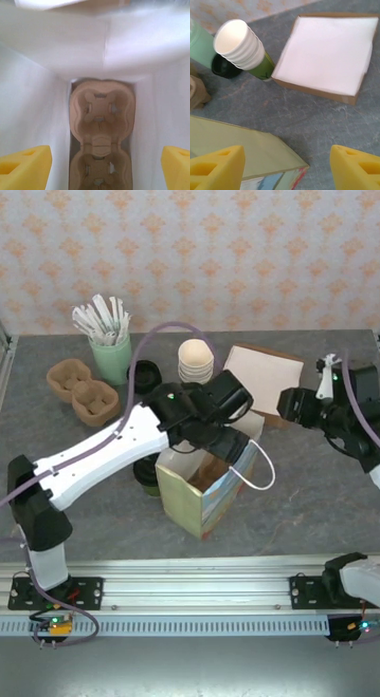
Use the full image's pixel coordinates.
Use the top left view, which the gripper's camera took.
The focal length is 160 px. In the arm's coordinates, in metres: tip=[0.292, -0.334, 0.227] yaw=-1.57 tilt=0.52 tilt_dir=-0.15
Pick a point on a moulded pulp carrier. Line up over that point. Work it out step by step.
Moulded pulp carrier: pixel (101, 115)
Spot straight below the gripper: (98, 121)
Offset right in the image ≈ 0.006 m
Offset up in the image ≈ 0.012 m
Image right, in the arm's axes = (cos(yaw), sin(yaw)) = (cos(-1.57), sin(-1.57)) = (0.001, -1.000)
Image up, in the arm's axes = (-sin(yaw), cos(yaw)) = (1.000, 0.001)
Move = offset right × image right + offset up × image up = 0.006 × (0.001, -1.000) + 0.012 × (1.000, 0.001) = (0.012, -0.006) m
New position = tip + move = (0.292, -0.334) + (0.012, -0.006) = (0.304, -0.340) m
Distance to move = √(0.012² + (-0.006)²) = 0.013 m
Already lined up (within 0.02 m)? 0.013 < 0.02, so yes
